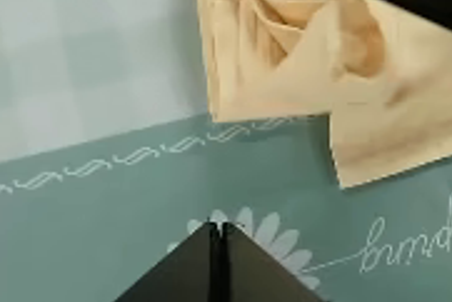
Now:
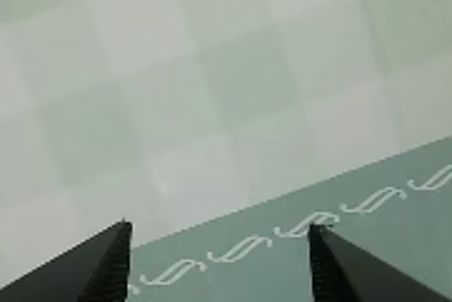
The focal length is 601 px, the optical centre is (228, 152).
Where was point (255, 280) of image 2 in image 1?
[191, 169]
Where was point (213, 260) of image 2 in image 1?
[164, 151]
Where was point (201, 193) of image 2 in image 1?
[159, 104]
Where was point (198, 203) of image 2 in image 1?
[157, 111]
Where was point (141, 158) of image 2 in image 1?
[123, 76]
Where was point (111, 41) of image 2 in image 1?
[112, 1]
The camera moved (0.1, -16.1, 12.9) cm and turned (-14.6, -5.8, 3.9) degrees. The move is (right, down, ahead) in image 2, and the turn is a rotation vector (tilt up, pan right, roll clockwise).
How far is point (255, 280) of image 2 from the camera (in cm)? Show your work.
In image 1: (191, 169)
Lens distortion: small
With the camera's turn undone = (191, 169) rotated by (14.6, 5.8, -3.9) degrees = (248, 14)
Disparity in y = 14 - 280 = -266 px
Pixels from centre = 14 - 152 = -138 px
Depth = (focal length * move down - pixels from centre * move ahead) / disparity = (601 * (-16.1) - (-138) * 12.9) / (-266) = (-9676.1 - (-1780.2)) / (-266) = -7895.9 / (-266) = 29.7 cm
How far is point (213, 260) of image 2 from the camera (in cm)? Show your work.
In image 1: (164, 151)
Lens distortion: small
With the camera's turn undone = (164, 151) rotated by (14.6, 5.8, -3.9) degrees = (219, -3)
Disparity in y = -3 - 260 = -263 px
Pixels from centre = -3 - 152 = -155 px
Depth = (focal length * move down - pixels from centre * move ahead) / disparity = (601 * (-16.1) - (-155) * 12.9) / (-263) = (-9676.1 - (-1999.5)) / (-263) = -7676.6 / (-263) = 29.2 cm
